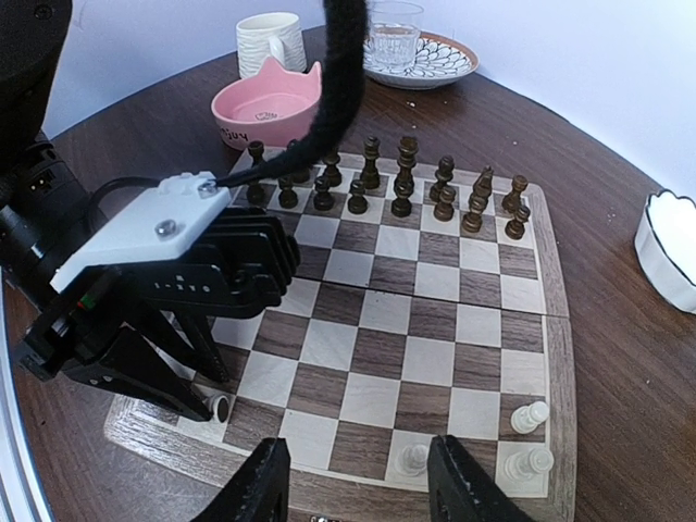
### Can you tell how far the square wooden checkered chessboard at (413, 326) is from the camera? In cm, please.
22.6

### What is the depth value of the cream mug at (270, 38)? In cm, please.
41.8

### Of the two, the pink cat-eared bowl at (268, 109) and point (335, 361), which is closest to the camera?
point (335, 361)

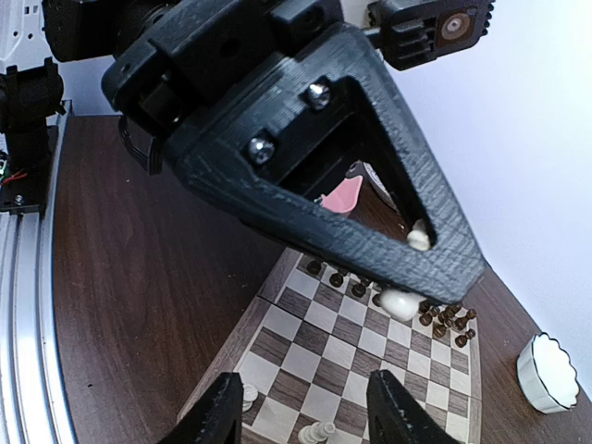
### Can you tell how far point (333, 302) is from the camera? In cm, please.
32.5

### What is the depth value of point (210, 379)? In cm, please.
21.9

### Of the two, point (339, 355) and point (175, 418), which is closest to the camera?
point (175, 418)

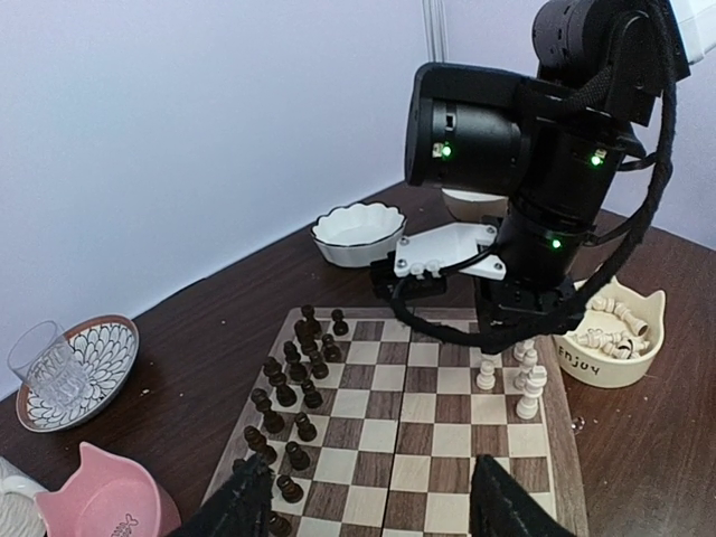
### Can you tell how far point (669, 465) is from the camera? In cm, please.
22.3

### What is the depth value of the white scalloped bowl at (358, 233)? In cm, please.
59.6

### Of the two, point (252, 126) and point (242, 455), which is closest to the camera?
point (242, 455)

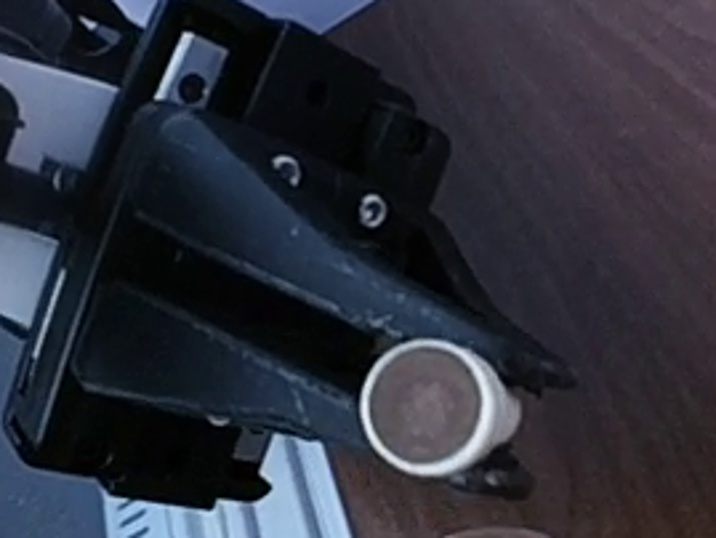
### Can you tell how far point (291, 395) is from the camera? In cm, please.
13.0

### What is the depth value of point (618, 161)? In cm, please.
41.8

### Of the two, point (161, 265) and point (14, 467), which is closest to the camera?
point (161, 265)

